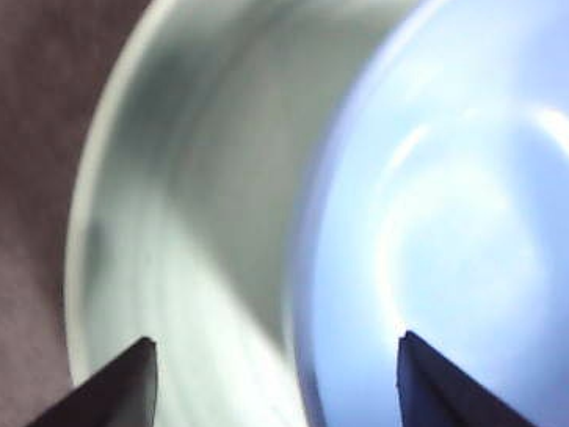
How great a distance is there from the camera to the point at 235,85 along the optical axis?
169mm

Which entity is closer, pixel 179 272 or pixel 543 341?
pixel 179 272

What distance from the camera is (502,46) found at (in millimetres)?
161

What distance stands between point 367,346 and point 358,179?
0.040m

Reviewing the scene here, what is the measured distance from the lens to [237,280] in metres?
0.169

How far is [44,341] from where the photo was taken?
161 mm

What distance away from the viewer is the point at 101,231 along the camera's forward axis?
142mm

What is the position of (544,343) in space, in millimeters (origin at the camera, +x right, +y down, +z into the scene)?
(67, 33, 187)

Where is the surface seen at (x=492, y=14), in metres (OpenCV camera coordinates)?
(0.044, -0.042, 0.150)

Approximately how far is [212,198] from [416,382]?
7.4cm

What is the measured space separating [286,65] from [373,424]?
0.280ft

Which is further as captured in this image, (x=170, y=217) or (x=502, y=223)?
(x=502, y=223)

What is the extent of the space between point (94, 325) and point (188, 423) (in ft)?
0.119

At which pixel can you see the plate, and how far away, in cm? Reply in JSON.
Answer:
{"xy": [223, 168], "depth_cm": 16.7}

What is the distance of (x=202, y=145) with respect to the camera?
16.2 centimetres

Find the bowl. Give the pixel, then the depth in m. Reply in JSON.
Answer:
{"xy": [550, 233], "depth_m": 0.185}

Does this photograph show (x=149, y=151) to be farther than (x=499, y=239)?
No

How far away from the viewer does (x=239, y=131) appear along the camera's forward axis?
0.553ft

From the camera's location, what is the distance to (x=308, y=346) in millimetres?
127
